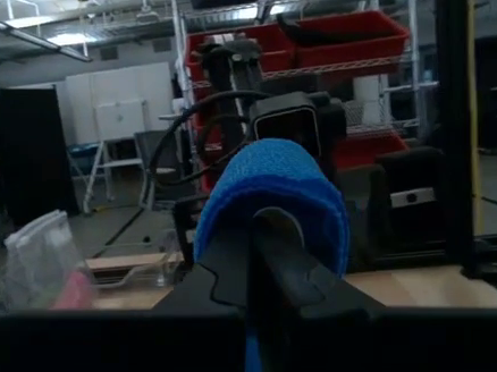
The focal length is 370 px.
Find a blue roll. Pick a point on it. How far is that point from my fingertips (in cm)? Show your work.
Where the fingertips would meet: pixel (246, 235), depth ≈ 11.0 cm
Blue roll: pixel (271, 178), depth ≈ 10.0 cm
Ahead = object depth − fingertip depth = 10.0 − 11.0 = -1.0 cm
Right of the fingertips ≈ 0.6 cm
Down from the fingertips ≈ -1.7 cm
Straight-line distance = √(ahead² + right² + down²) = √((-1.0)² + 0.6² + (-1.7)²) = 2.1 cm
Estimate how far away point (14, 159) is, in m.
4.077
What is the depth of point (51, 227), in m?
0.592
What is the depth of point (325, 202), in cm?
10.0
